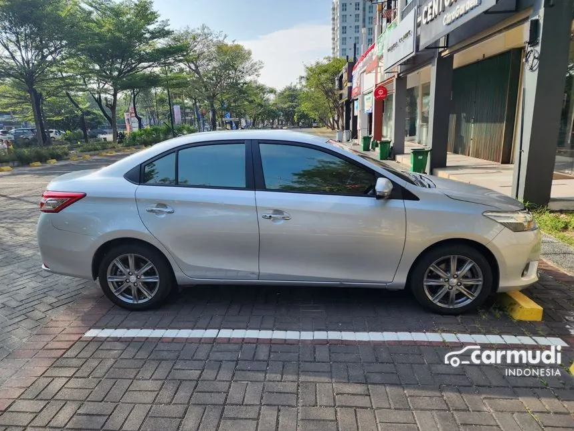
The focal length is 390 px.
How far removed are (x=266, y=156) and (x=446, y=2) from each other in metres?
8.20

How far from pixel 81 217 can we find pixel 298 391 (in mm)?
2607

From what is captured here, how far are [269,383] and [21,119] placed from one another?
47142mm

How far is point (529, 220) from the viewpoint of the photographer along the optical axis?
3635 mm

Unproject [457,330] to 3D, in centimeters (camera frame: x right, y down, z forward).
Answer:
(149, 101, 342)

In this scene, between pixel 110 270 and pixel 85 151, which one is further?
pixel 85 151

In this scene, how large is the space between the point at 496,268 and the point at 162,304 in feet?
10.6

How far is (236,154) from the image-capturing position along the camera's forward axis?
151 inches

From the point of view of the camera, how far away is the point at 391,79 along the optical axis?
19.2 meters

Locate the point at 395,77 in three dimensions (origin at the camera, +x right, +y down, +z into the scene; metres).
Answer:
(4.67, -5.98, 17.00)

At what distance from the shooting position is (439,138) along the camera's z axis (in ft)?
40.7

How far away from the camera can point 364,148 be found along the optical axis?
2132 centimetres

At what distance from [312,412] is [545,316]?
2.52 meters

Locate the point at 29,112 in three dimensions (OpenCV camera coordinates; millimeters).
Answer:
(-24995, -9953, 38103)

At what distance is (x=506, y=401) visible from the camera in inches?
102

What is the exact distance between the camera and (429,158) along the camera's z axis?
12564 mm

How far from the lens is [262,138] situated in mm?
3878

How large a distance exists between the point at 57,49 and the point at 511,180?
2536 centimetres

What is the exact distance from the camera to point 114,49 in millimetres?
28589

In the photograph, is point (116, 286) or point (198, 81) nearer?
point (116, 286)

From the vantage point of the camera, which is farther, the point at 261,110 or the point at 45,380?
the point at 261,110

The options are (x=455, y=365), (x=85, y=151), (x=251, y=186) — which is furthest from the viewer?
(x=85, y=151)

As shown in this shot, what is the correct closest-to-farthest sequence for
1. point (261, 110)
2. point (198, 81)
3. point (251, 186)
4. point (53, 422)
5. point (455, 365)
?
1. point (53, 422)
2. point (455, 365)
3. point (251, 186)
4. point (198, 81)
5. point (261, 110)
